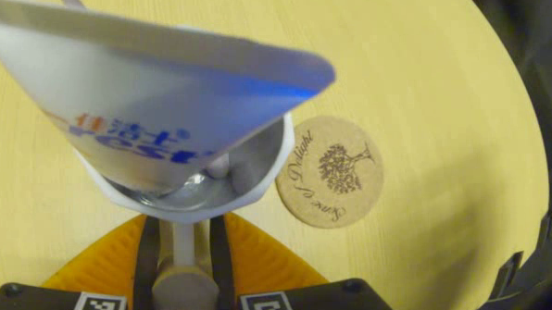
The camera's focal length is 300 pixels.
12 centimeters — is the spot at (290, 12) closer than that to the camera? (yes/no) Answer: No.
Judging from the image, how far is the spot at (72, 268) from the spot at (284, 149)? Roughly is fine. Answer in a sentence. Answer: distance from the spot at (72, 268) to the spot at (284, 149) is roughly 9 centimeters
Along the camera's viewing axis, how much farther is the spot at (363, 166) than the spot at (72, 268)? Roughly is fine. Answer in a sentence. Answer: Relative to the camera, the spot at (363, 166) is deeper than the spot at (72, 268) by 16 centimeters.
What is the depth value of the spot at (165, 62)? Roughly is fine. Answer in a sentence. Answer: The spot at (165, 62) sits 3 centimeters from the camera.
From where this photo was taken, how far away is the spot at (406, 234)? Roughly is fine. Answer in a sentence. Answer: Looking through the camera, the spot at (406, 234) is about 24 centimeters away.
The spot at (406, 234) from the spot at (290, 12), distance? Roughly is fine. Answer in a sentence. Answer: Between the spot at (406, 234) and the spot at (290, 12), the distance is 26 centimeters.
